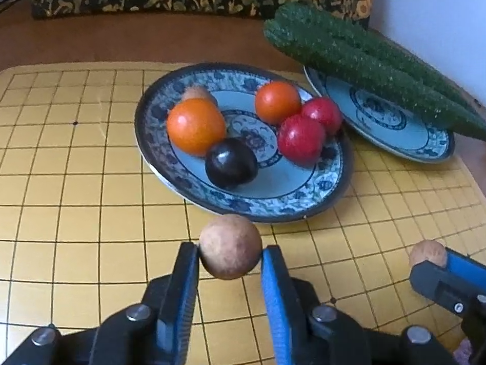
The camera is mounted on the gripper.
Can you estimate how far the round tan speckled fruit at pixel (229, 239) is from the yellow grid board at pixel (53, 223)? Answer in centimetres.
Close to 10.0 cm.
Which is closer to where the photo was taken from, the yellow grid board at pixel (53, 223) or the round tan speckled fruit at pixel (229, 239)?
The round tan speckled fruit sits closer.
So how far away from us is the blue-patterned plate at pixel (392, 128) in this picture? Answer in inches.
Somewhere near 10.5 in.
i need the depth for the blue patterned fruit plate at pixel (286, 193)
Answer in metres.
That's 0.189 m.
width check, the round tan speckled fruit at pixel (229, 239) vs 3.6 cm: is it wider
no
